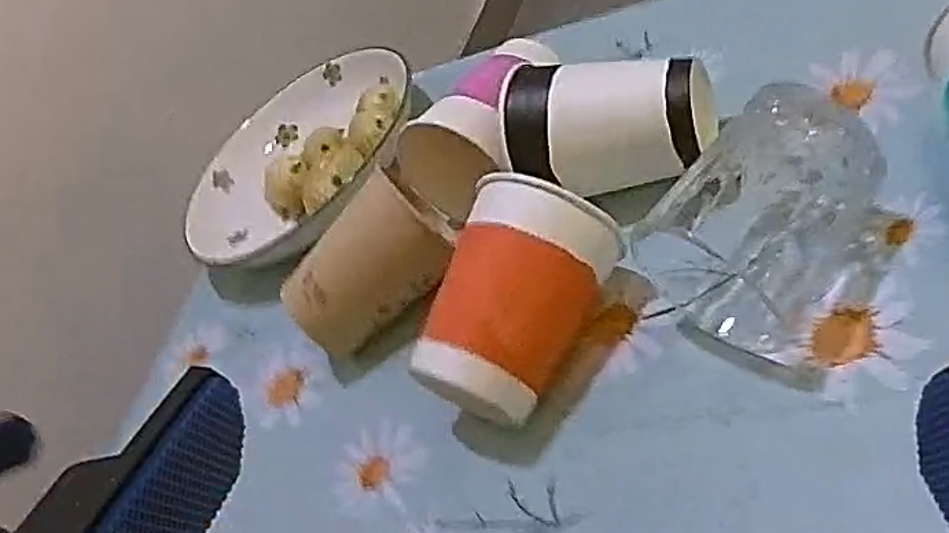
Which half of the picture would contain the white bowl at pixel (x=236, y=228), left or right, after a flip that keeps the left and right edges where they are? left
The white bowl at pixel (x=236, y=228) would vanish from the frame earliest under a pan in which direction, left or right? right
